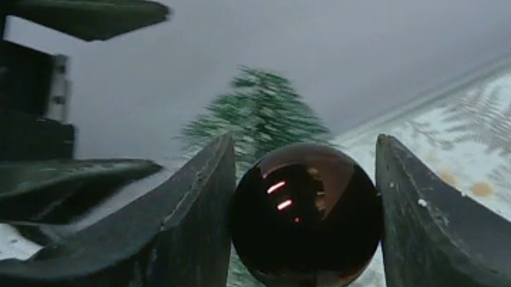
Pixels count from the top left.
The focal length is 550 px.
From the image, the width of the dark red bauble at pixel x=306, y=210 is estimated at 4 cm.
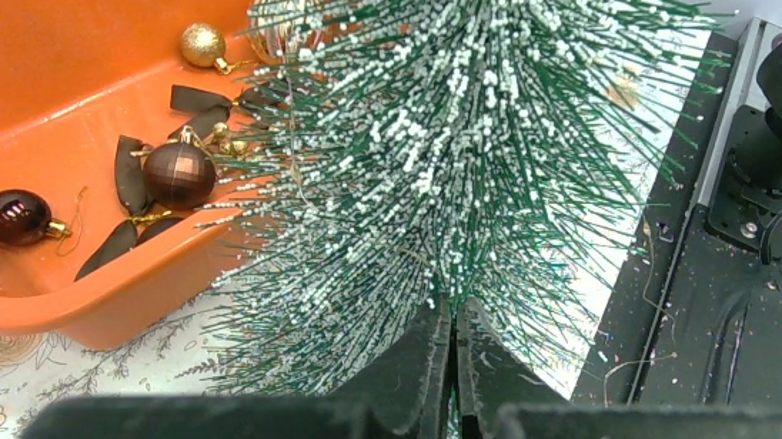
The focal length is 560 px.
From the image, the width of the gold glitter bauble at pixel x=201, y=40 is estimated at 4 cm.
